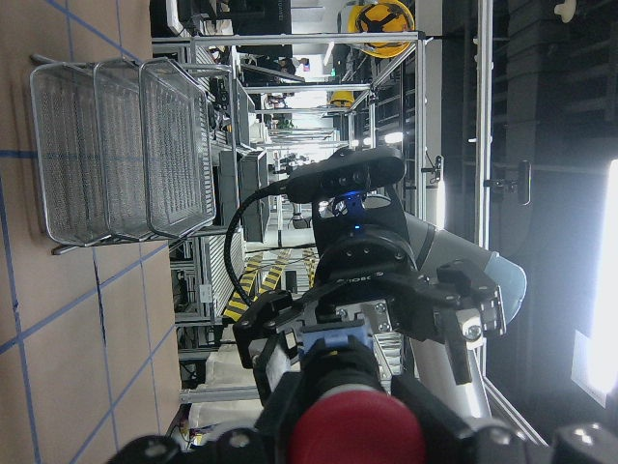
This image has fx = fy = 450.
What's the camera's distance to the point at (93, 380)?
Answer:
78.8 centimeters
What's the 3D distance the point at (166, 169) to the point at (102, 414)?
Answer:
46.7 centimeters
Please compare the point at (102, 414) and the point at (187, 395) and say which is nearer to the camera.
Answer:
The point at (102, 414)
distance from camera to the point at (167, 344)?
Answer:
123.5 centimeters
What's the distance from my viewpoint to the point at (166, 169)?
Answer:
74.1 centimeters
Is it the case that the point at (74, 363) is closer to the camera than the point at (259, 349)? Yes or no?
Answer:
No
